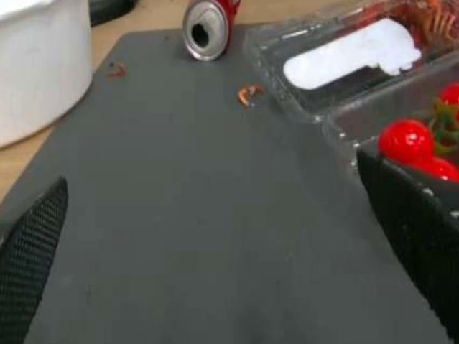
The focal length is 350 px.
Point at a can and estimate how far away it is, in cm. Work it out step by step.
Position in the image: (210, 13)
Opposite edges: (188, 7), (234, 18)
Size in the image = sqrt((234 - 188)**2 + (18 - 7)**2) = 47 px
Physical size ~ 5.4 cm
Distance from the camera = focal length * physical size / size in the image = 350 * 5.4 / 47 = 40.2 cm
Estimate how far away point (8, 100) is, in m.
0.294
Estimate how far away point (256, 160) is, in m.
0.256
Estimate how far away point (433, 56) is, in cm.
30.0
